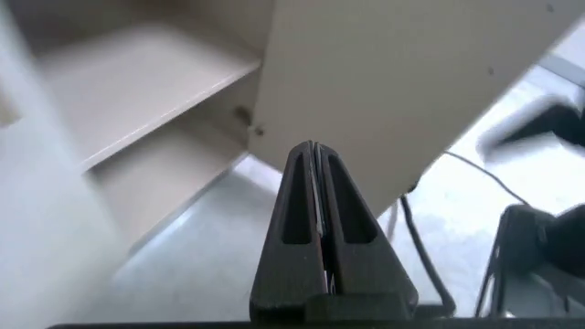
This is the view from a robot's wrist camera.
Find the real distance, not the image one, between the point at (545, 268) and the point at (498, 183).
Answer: 36.6 inches.
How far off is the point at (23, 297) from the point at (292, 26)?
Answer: 23.2 inches.
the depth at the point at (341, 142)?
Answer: 25.1 inches.
